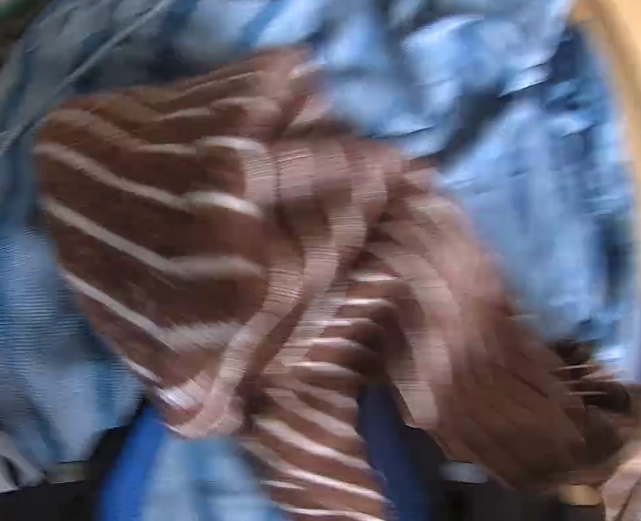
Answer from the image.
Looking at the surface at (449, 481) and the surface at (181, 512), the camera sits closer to the surface at (449, 481).
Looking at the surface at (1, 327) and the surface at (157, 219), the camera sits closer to the surface at (157, 219).
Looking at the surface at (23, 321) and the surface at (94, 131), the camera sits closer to the surface at (94, 131).
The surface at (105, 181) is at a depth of 4.3 inches.
